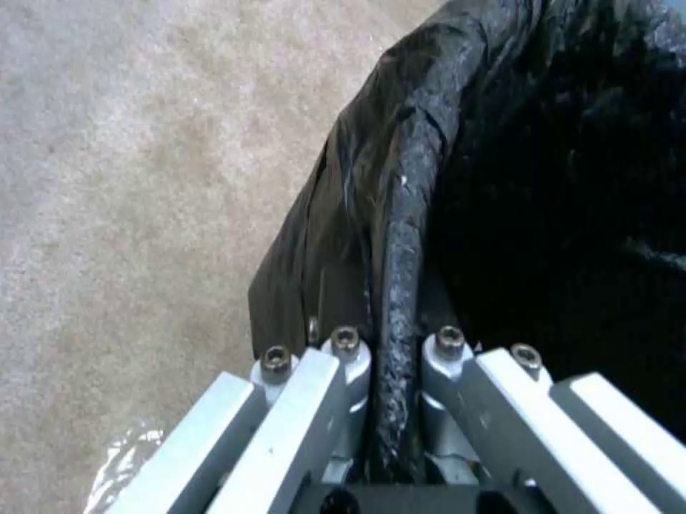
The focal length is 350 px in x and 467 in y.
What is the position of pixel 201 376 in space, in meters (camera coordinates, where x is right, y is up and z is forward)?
(-0.155, -0.098, 0.378)

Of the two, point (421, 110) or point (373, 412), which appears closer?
point (373, 412)

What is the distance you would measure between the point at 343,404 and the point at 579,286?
0.209m

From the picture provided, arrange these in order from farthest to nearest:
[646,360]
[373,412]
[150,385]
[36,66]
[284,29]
[284,29] → [36,66] → [150,385] → [646,360] → [373,412]

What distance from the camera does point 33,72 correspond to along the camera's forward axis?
410 mm

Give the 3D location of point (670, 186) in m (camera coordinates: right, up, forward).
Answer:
(0.163, 0.026, 0.174)

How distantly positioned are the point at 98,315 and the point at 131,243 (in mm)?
71

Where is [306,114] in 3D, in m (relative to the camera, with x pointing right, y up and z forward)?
(-0.066, 0.189, 0.621)

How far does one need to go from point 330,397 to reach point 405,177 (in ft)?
0.170

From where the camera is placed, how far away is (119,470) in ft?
1.036

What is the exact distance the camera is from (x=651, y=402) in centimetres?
21.3

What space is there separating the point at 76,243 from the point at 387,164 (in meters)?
0.394

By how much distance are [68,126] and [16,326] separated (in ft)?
0.616

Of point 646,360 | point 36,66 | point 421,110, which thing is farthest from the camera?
point 36,66

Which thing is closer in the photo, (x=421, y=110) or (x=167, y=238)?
(x=421, y=110)

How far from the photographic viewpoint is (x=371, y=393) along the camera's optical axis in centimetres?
9.1

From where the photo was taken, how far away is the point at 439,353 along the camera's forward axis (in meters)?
0.090

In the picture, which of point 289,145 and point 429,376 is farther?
point 289,145

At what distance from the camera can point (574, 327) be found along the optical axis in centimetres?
23.5

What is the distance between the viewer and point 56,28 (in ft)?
1.461

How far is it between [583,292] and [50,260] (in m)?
0.468

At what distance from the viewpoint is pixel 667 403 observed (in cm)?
20.7

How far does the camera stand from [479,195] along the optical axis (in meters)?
0.201
